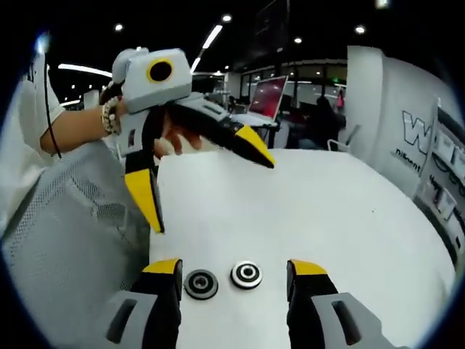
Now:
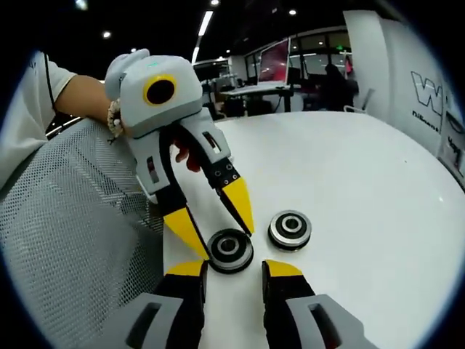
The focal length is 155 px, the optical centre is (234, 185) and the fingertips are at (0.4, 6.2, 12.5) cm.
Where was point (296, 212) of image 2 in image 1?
[253, 263]
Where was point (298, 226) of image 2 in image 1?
[252, 274]
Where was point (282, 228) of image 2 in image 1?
[241, 275]
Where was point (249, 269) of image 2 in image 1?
[215, 299]
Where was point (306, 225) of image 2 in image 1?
[259, 273]
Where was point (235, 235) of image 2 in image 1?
[206, 275]
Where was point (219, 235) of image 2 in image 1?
[195, 273]
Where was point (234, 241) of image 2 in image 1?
[205, 280]
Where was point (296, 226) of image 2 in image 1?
[251, 274]
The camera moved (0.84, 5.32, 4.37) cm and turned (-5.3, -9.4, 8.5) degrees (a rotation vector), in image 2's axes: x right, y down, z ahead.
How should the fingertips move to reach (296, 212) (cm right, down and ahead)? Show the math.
In image 1: (253, 263)
Lens distortion: too large to triangulate
Depth ≈ 14.7 cm
Right of the camera ≈ 6.3 cm
Down from the camera ≈ 2.8 cm
Offset = (right, down, depth) - fingertips = (6.3, 2.8, 14.7) - (0.4, 6.2, 12.5) = (5.9, -3.4, 2.2) cm
If I closed now, would that point be between the fingertips? no
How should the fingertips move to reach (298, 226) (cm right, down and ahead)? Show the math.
In image 1: (252, 274)
Lens distortion: too large to triangulate
Depth ≈ 13.2 cm
Right of the camera ≈ 5.9 cm
Down from the camera ≈ 3.8 cm
Offset = (right, down, depth) - fingertips = (5.9, 3.8, 13.2) - (0.4, 6.2, 12.5) = (5.5, -2.4, 0.7) cm
If I closed now, would that point be between the fingertips? no
